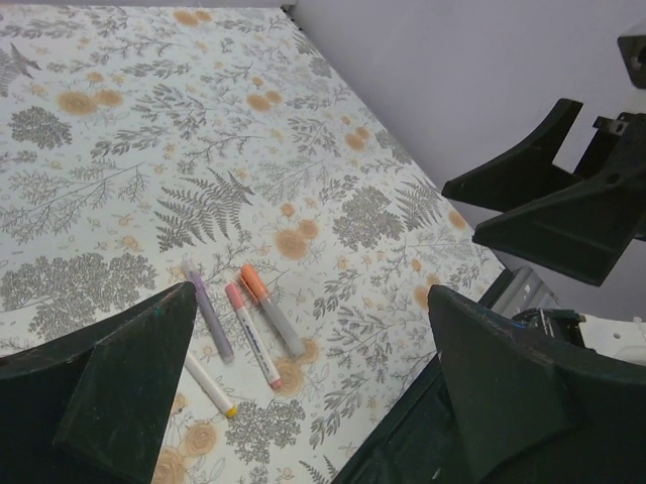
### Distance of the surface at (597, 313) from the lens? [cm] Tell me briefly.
The surface at (597, 313) lies at roughly 71.2cm from the camera.

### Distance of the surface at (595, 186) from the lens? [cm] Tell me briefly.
The surface at (595, 186) lies at roughly 22.8cm from the camera.

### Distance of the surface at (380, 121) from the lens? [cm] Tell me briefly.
The surface at (380, 121) lies at roughly 83.8cm from the camera.

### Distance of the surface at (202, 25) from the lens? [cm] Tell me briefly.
The surface at (202, 25) lies at roughly 67.8cm from the camera.

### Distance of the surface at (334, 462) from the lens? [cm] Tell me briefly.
The surface at (334, 462) lies at roughly 40.2cm from the camera.

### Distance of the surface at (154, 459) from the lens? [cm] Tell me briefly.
The surface at (154, 459) lies at roughly 11.4cm from the camera.

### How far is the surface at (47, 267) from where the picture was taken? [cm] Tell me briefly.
From the viewpoint of this photo, the surface at (47, 267) is 37.1cm away.

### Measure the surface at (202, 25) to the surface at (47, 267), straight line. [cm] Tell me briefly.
The surface at (202, 25) and the surface at (47, 267) are 50.8cm apart.

